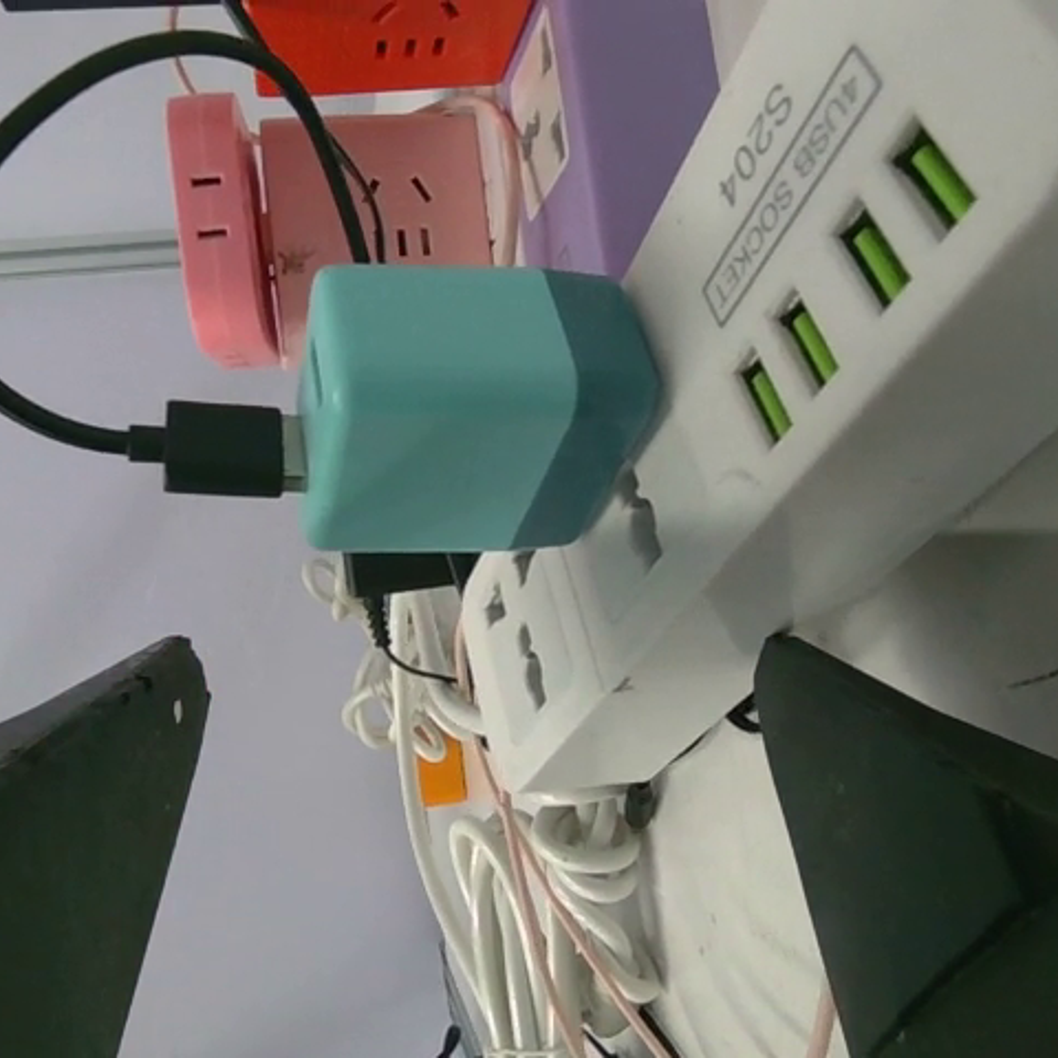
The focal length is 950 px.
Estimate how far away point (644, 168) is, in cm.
18.7
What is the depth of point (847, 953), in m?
0.11
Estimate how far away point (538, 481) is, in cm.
13.7
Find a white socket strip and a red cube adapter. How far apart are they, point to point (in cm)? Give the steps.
White socket strip: pixel (995, 177), depth ≈ 8.1 cm
Red cube adapter: pixel (448, 56), depth ≈ 21.7 cm
Difference across the image ≈ 9.6 cm
Depth difference = 21.7 − 8.1 = 13.6 cm
Straight-line distance = √(difference across the image² + depth difference²) = √(9.6² + 13.6²) = 16.6 cm
